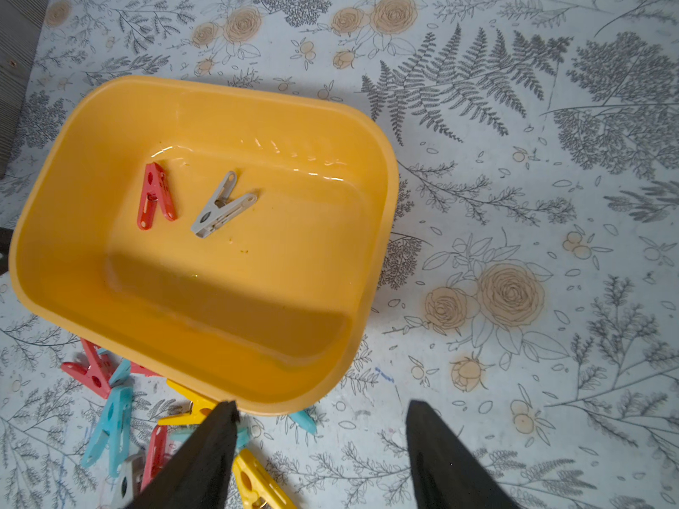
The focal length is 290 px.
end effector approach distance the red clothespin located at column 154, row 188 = 18.0 cm
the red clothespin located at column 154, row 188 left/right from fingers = left 14.6 cm
